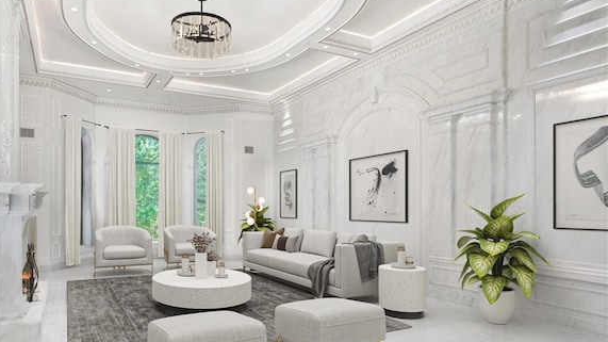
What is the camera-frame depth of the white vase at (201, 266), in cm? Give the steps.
Edges: (201, 252), (201, 278)
Actual size parallel to the image plane ≈ 29.5 cm
Apparent size = 278 - 252 = 26 px
Focal length ≈ 410 px
Depth = focal length * actual size / apparent size = 410 * 29.5 / 26 = 465.2 cm
